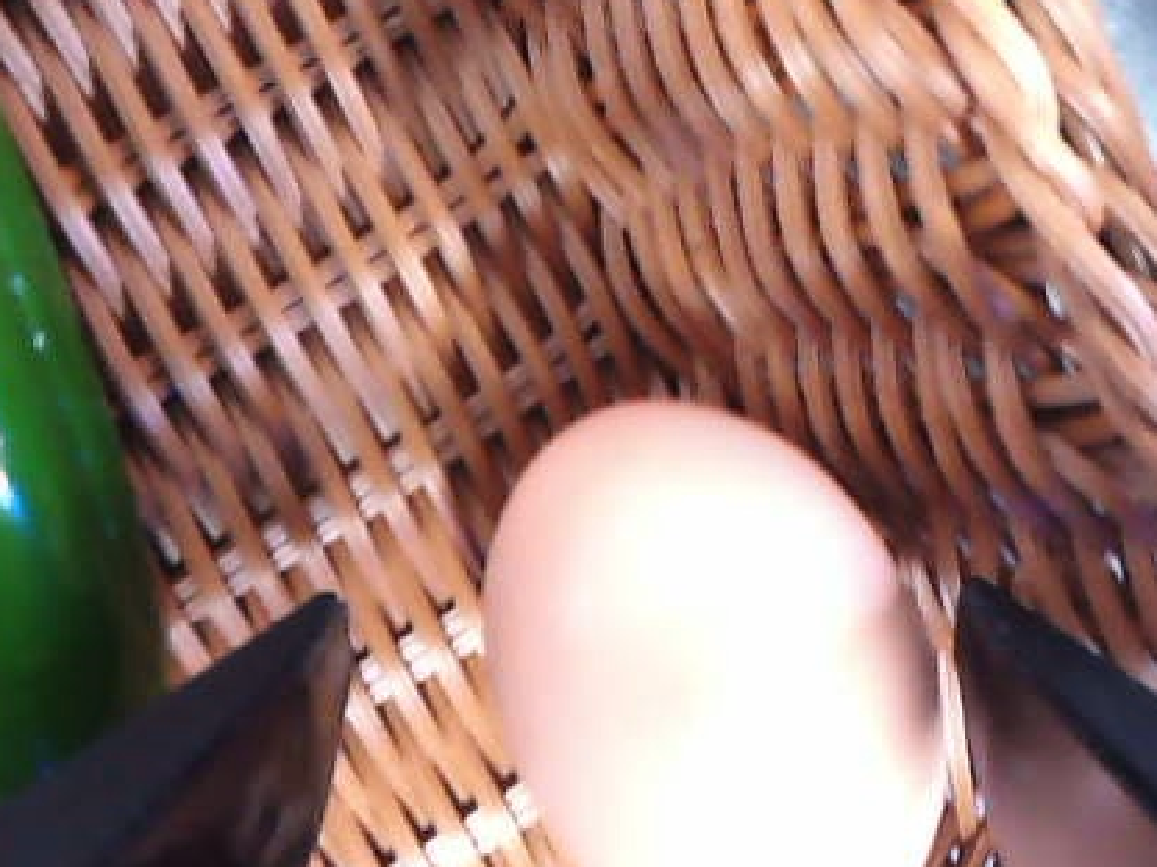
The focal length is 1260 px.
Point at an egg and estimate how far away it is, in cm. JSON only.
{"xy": [713, 690], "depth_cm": 11.9}
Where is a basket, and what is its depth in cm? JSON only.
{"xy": [515, 40], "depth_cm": 14.3}
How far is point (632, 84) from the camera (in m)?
0.130
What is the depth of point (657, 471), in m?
0.124
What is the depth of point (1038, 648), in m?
0.109
